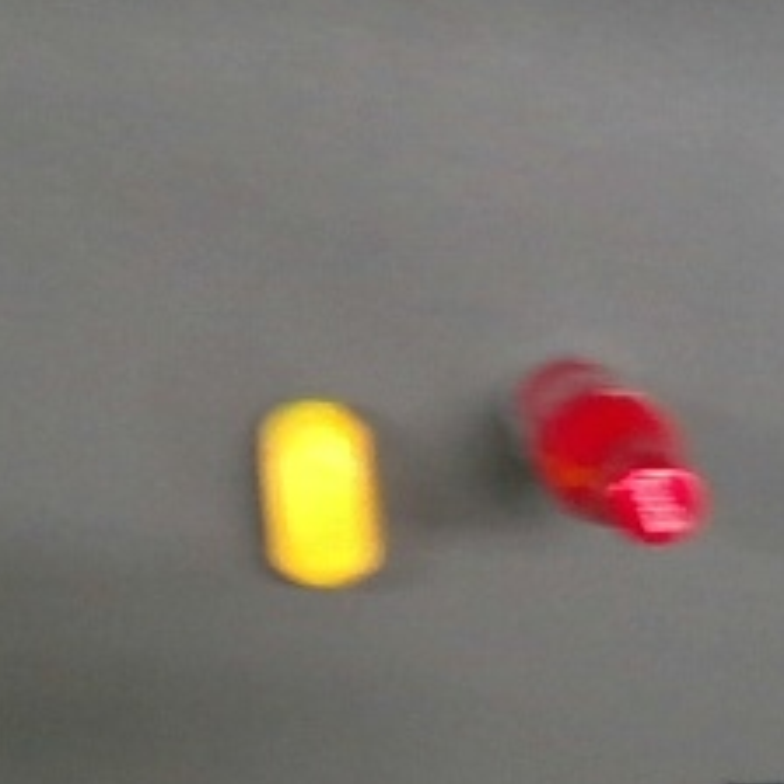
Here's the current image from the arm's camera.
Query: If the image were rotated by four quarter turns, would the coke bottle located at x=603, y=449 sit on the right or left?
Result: right
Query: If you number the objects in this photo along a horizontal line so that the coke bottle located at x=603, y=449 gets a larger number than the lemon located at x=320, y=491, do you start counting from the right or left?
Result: left
